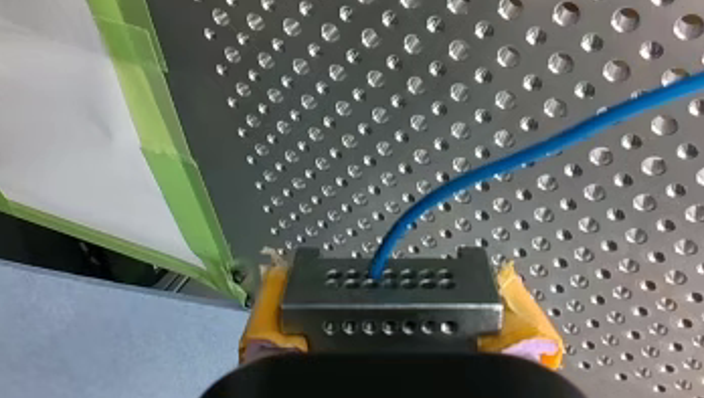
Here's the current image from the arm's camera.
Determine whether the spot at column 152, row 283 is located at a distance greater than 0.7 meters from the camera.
yes
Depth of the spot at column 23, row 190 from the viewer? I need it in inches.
The camera is 22.1 inches from the spot at column 23, row 190.
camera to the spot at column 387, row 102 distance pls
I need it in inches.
About 11.1 inches.
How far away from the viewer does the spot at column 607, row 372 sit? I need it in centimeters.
Depth: 33.7 centimeters.
